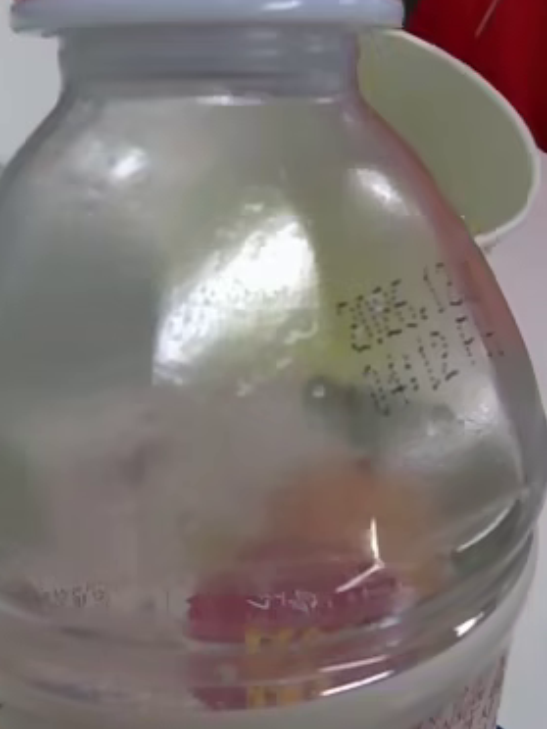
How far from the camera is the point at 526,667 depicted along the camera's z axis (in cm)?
51.5

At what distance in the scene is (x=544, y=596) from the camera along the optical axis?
554 mm

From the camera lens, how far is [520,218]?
43.2 cm

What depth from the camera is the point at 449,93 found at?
1.719ft

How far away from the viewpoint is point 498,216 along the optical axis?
0.475 metres

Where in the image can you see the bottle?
(236, 488)

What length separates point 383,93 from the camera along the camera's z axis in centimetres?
54.2

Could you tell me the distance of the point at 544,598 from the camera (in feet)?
1.813
